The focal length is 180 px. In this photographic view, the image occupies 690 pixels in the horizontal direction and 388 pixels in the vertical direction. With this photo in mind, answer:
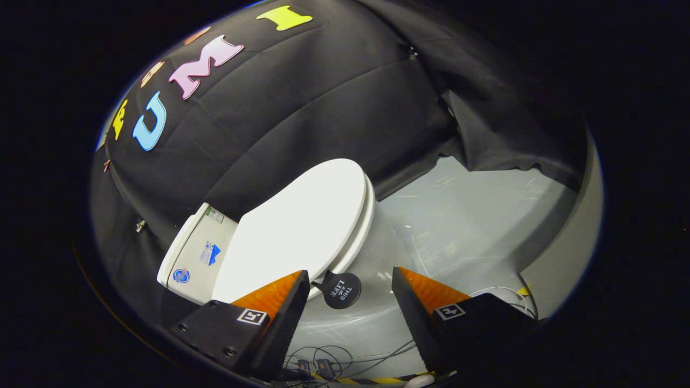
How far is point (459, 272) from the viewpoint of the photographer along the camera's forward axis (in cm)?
40.2

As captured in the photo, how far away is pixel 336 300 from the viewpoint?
13.3 centimetres

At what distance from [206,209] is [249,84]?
1.823 ft

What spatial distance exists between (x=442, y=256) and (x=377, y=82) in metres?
0.773

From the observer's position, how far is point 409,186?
0.807m

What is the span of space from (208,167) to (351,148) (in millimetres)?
644

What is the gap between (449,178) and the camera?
2.331 ft

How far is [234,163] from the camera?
0.614 m

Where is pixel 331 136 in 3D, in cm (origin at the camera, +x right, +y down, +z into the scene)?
(-7.2, -29.5, 65.7)

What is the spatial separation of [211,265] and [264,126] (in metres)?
0.584

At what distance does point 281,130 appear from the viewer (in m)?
0.595

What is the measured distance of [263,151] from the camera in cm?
62.3

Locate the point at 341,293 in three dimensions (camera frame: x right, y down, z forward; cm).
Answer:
(-0.7, 9.4, 13.7)

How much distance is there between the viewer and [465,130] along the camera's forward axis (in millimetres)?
635

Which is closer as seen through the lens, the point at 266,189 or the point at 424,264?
the point at 424,264

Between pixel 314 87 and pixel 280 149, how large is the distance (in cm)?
31.3

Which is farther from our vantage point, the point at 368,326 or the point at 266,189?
the point at 266,189

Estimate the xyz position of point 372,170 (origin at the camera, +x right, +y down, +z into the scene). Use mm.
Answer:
(107, -163, 787)

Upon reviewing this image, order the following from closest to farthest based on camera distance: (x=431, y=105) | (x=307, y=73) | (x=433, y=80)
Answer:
(x=307, y=73) → (x=433, y=80) → (x=431, y=105)

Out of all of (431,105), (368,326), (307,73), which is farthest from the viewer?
(431,105)

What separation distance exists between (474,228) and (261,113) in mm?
901

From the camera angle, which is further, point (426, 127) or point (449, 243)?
point (426, 127)

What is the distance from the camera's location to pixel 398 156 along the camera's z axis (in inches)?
30.38
